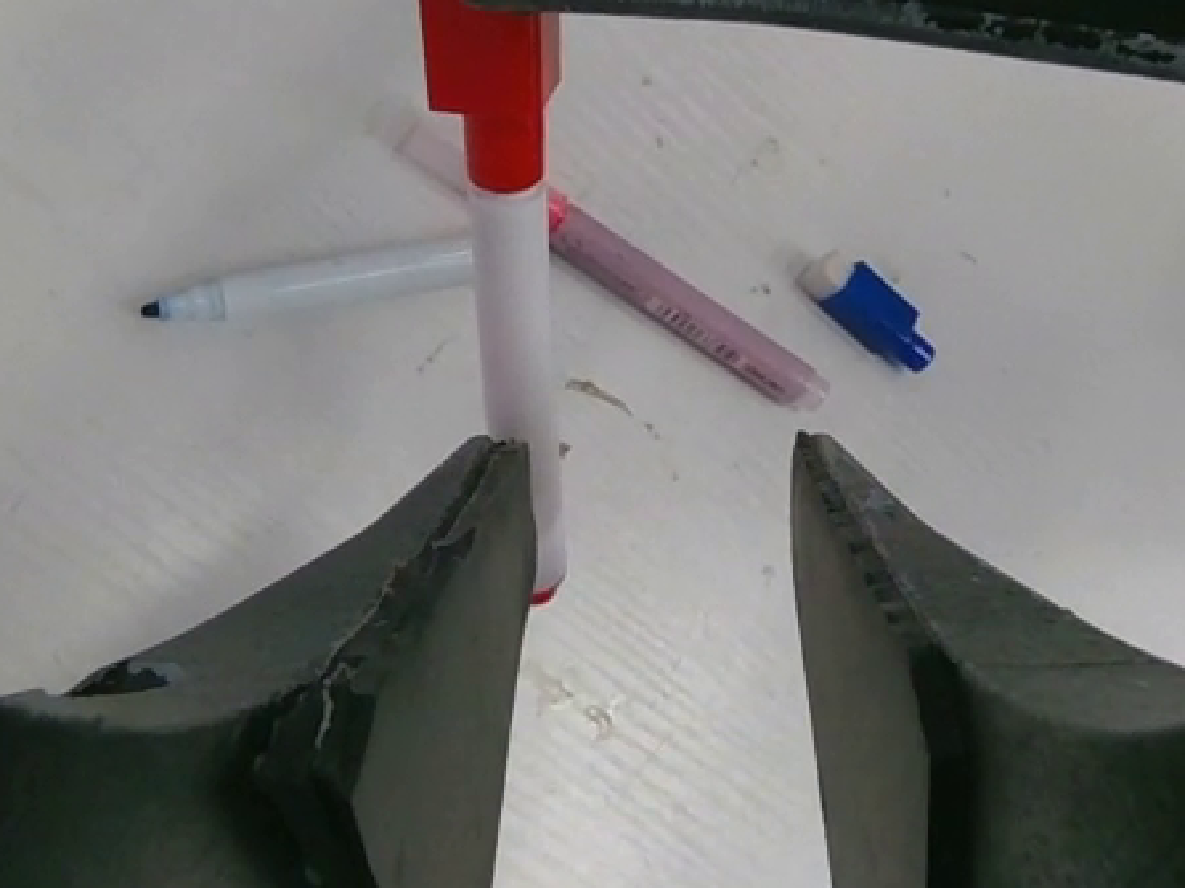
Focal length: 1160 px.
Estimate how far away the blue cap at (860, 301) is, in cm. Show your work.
Physical size ≈ 4.2 cm
Opposite edges: (815, 260), (928, 364)
Apparent size = √((928 − 815)² + (364 − 260)²) = 154 px
Distance from the camera = focal length × physical size / apparent size = 1160 × 4.2 / 154 = 31.6 cm
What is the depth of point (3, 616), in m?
0.211
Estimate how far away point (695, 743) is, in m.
0.264
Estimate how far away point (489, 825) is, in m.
0.120
